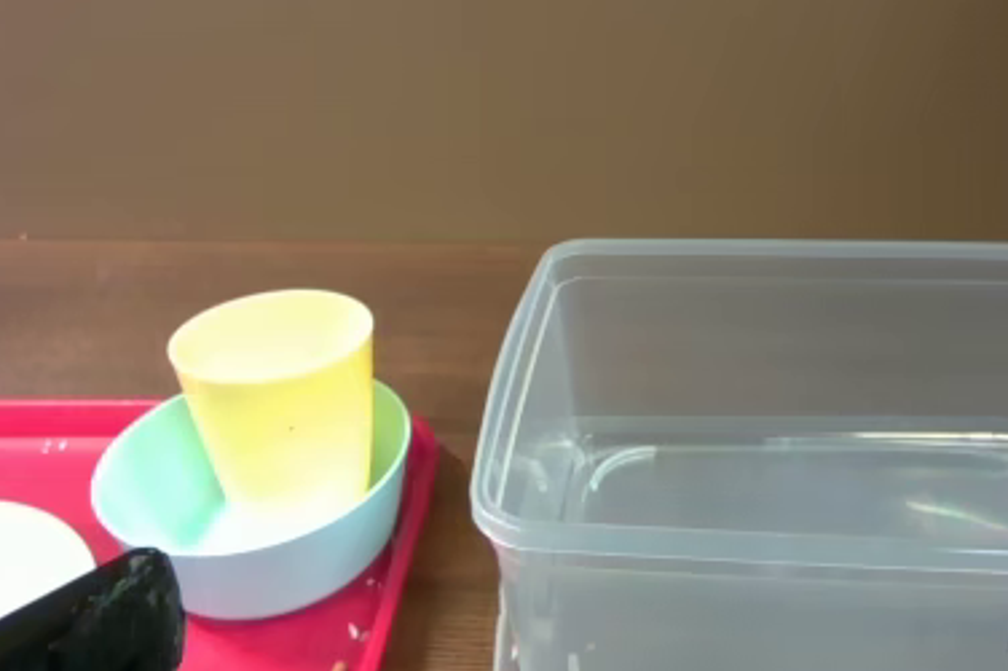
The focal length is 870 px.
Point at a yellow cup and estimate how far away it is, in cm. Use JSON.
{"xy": [269, 355], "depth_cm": 33.6}
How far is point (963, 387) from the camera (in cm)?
40.6
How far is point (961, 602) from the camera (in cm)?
21.9
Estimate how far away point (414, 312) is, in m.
0.54
